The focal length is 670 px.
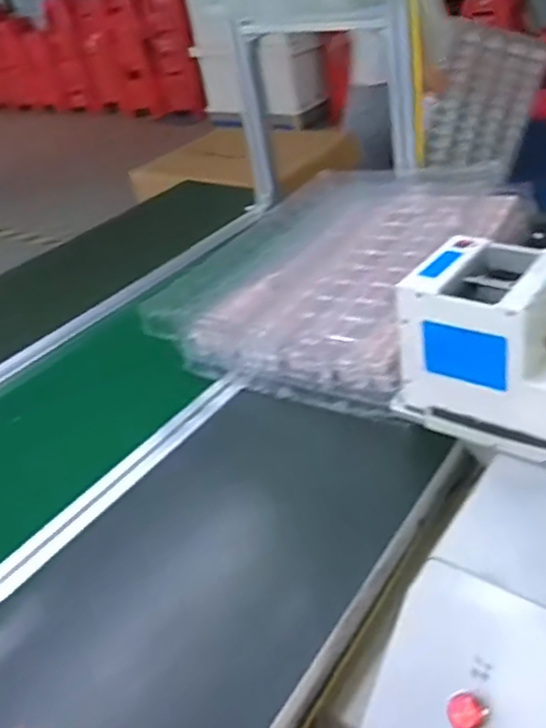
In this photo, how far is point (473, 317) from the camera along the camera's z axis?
0.576m

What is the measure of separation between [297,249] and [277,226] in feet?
0.312

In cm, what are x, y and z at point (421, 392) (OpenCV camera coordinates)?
(15.1, 2.8, 66.9)

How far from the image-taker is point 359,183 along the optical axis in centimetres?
120.7

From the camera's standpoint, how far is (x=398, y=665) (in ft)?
1.735

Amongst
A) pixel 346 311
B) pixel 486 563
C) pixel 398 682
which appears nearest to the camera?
pixel 398 682

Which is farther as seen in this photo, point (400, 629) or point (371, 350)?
point (371, 350)

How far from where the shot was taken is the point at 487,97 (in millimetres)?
2175

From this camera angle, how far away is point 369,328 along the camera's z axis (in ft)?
2.602

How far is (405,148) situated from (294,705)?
0.906 meters

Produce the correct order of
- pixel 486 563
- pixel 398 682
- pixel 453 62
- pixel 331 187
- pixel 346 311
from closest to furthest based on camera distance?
pixel 398 682 < pixel 486 563 < pixel 346 311 < pixel 331 187 < pixel 453 62

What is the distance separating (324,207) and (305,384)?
0.437 m

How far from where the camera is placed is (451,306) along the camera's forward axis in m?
0.584

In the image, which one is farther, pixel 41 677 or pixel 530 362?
pixel 41 677

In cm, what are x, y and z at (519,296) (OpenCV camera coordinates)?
(21.7, -5.9, 56.6)

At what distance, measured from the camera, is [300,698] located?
59.1cm

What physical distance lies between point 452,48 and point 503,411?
1898 millimetres

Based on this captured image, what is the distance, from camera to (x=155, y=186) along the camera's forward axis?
83.86 inches

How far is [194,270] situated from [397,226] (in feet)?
1.093

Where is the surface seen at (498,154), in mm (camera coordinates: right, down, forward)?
(829, -773, 2336)

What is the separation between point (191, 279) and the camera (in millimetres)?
973

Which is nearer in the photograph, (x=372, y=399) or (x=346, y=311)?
(x=372, y=399)

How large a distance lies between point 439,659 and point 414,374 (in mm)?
258
